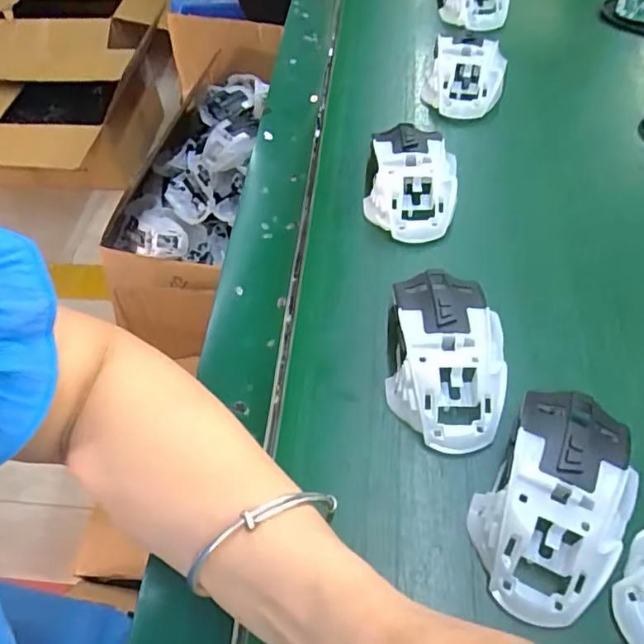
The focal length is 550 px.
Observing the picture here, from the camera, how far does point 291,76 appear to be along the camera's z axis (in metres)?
0.516

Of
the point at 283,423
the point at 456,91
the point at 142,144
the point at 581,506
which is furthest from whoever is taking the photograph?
the point at 142,144

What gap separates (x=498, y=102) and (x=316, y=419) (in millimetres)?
333

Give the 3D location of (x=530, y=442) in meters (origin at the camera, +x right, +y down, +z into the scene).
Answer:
(0.103, 0.060, 0.274)

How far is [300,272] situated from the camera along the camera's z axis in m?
0.400

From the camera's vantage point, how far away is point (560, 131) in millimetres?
504

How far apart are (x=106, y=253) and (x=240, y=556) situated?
753 millimetres

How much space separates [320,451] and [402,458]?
0.149 feet

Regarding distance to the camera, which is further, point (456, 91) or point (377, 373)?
point (456, 91)

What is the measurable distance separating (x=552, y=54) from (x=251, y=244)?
0.387 metres

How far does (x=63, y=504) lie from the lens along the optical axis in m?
1.065

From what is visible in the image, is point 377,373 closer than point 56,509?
Yes

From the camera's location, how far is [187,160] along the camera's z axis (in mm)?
907

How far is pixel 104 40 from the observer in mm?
1594

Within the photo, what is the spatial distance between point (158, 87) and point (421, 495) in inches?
64.93

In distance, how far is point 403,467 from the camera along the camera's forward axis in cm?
30.4

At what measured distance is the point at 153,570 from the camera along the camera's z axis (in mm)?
282

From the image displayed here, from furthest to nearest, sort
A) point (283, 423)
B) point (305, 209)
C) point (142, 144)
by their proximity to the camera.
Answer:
point (142, 144) > point (305, 209) > point (283, 423)

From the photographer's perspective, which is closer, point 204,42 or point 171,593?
point 171,593

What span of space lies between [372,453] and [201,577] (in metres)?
0.115

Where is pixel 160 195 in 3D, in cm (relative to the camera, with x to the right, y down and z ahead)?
(-26.8, -21.0, 91.9)

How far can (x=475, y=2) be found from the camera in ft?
1.834

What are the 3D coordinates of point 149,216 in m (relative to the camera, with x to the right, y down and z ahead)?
(-0.262, -0.160, 0.844)
